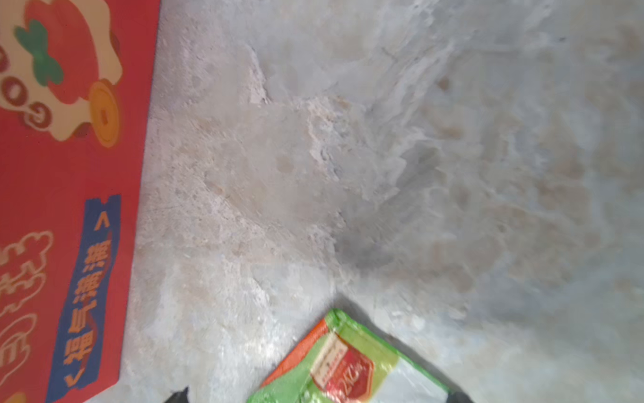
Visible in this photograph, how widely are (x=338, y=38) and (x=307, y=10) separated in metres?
0.018

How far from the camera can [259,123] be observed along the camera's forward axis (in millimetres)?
148

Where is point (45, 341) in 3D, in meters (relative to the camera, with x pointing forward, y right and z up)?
(0.133, -0.121, -0.058)

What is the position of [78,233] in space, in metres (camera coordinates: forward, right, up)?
(0.138, -0.107, -0.013)

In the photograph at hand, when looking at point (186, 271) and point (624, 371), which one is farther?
point (186, 271)

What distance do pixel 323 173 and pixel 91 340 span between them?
0.143m

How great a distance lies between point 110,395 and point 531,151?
25.0 centimetres

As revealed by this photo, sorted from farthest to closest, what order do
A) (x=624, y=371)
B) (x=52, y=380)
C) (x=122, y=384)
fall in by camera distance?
(x=122, y=384)
(x=52, y=380)
(x=624, y=371)

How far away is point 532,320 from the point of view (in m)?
0.118

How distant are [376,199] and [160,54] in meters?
0.126

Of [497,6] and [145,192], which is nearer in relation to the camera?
[497,6]

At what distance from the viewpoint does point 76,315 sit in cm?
14.5

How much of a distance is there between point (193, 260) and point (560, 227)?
6.30 inches

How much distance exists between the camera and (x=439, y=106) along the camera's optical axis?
12.6 centimetres

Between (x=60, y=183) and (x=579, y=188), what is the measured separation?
19.5 centimetres

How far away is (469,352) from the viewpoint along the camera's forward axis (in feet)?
0.406

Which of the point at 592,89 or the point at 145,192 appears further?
the point at 145,192

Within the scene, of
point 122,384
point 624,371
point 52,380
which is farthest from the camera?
point 122,384

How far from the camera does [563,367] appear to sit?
115mm

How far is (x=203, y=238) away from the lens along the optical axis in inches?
6.27

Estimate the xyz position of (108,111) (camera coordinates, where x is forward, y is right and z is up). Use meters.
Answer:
(0.144, -0.095, 0.037)

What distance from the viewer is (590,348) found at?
0.113 meters

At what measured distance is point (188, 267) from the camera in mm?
163
